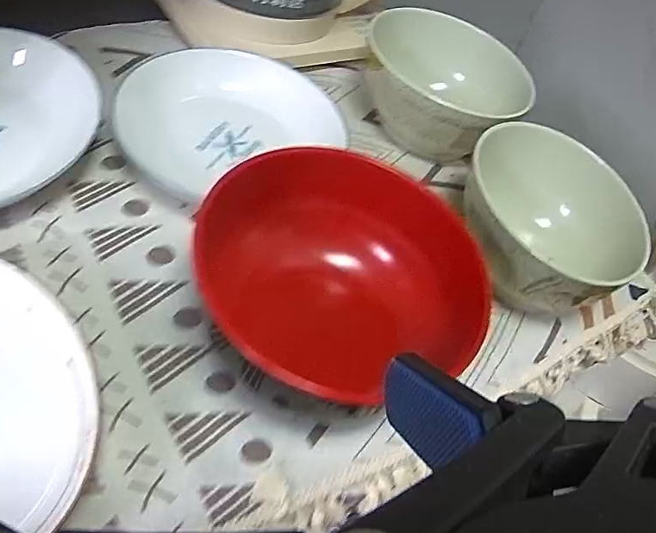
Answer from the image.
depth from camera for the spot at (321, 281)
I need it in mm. 386mm
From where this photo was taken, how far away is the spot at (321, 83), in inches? 21.1in
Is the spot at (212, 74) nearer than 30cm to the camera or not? nope
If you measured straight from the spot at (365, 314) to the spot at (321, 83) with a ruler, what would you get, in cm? 24.3cm
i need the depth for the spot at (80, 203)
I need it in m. 0.390m
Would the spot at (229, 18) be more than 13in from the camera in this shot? yep
